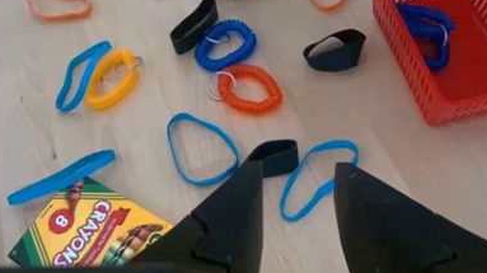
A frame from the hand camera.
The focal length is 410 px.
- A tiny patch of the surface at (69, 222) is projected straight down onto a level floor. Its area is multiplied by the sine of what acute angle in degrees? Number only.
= 89
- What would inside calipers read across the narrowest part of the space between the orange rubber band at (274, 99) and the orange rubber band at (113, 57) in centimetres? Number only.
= 6.9
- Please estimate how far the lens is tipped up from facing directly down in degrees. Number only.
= 27
